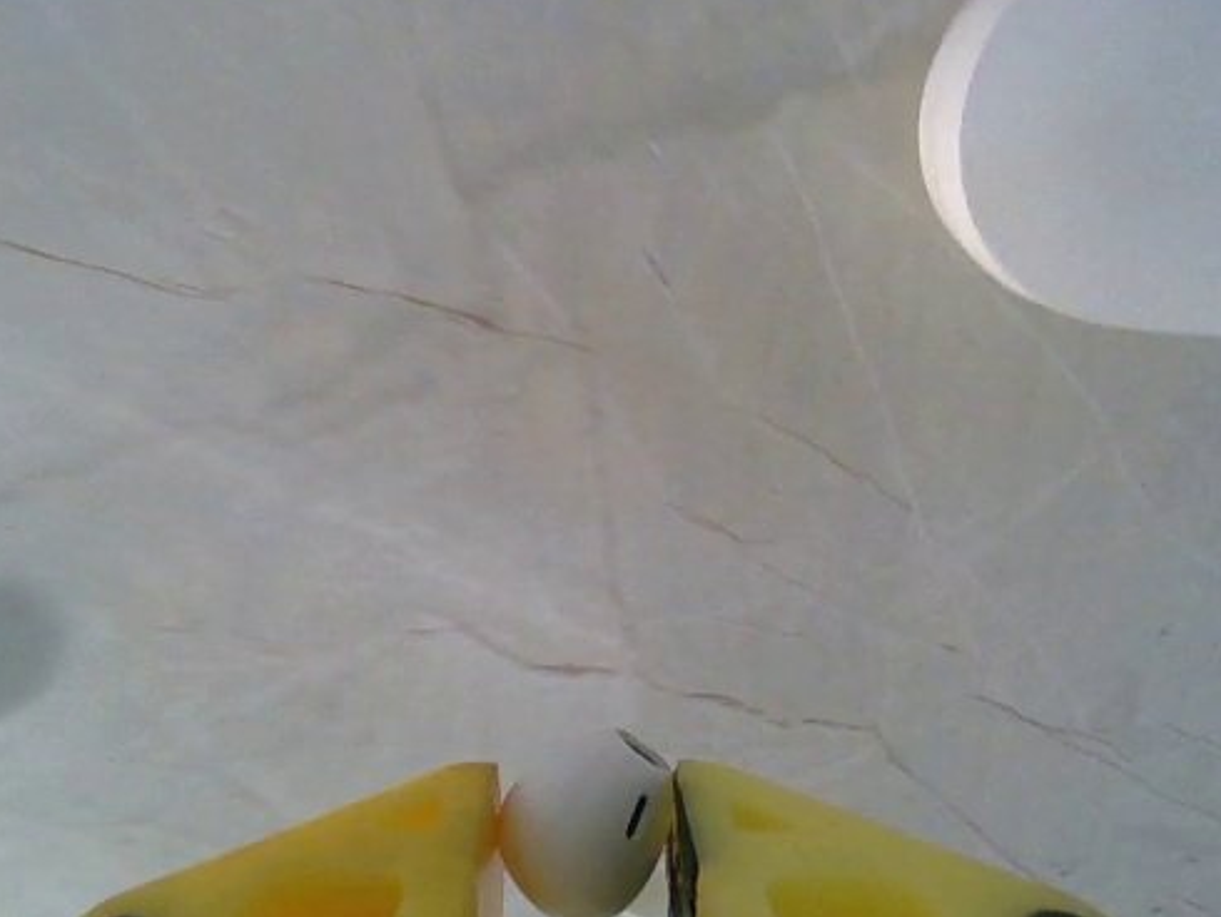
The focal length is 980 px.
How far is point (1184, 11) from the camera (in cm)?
8.5
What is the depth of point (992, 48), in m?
0.090
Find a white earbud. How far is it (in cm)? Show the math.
Pixel: (584, 826)
Opposite edges: (531, 897), (645, 746)
Span in the image = sqrt((645 - 531)**2 + (897 - 746)**2) = 189 px
True span ~ 1.6 cm
Distance = focal length * true span / span in the image = 980 * 1.6 / 189 = 8.3 cm
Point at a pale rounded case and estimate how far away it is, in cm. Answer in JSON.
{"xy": [1182, 123], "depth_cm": 8.8}
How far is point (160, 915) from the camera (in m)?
0.064
